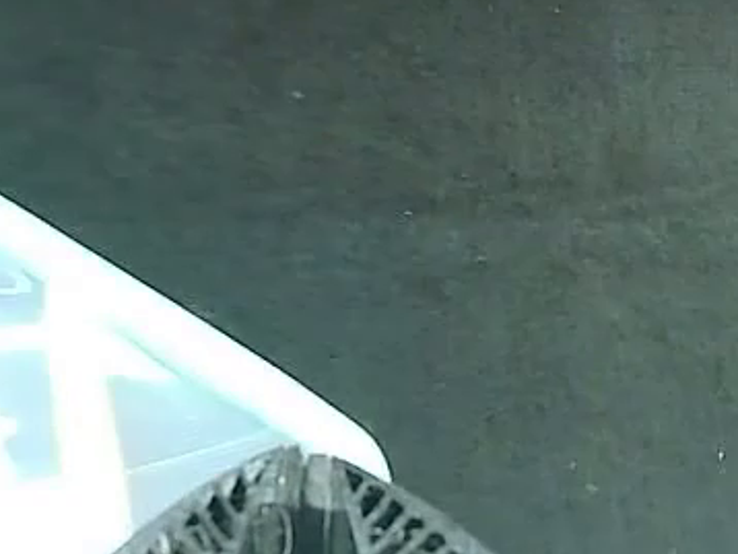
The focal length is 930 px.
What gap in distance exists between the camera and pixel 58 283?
0.868 ft

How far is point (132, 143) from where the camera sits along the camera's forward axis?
0.986ft

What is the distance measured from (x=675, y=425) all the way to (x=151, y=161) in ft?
0.586

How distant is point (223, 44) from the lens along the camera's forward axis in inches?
12.31

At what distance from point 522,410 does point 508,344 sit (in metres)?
0.020

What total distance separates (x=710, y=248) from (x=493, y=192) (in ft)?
0.220

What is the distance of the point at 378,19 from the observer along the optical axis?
0.316m

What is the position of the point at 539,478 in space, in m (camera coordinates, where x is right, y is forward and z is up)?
(0.049, 0.267, -0.058)

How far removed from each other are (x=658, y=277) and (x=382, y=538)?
202mm

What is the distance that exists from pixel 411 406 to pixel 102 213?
0.114m

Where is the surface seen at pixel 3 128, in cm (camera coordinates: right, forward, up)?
(-11.8, 30.2, 4.8)

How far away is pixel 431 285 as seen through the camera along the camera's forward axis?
0.937ft

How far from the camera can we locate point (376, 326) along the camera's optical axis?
0.281 metres

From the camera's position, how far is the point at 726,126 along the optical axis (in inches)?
11.90

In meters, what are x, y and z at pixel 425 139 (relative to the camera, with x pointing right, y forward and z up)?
(0.018, 0.302, 0.044)

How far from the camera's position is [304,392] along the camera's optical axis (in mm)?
273

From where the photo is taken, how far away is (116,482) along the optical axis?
24.3 cm

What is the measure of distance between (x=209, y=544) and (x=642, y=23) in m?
0.261
